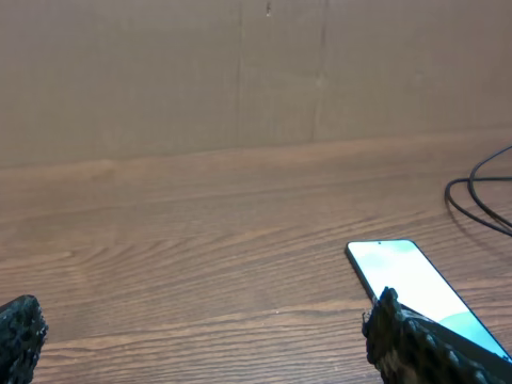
The phone sits 0.314 m from the gripper's fingertips.
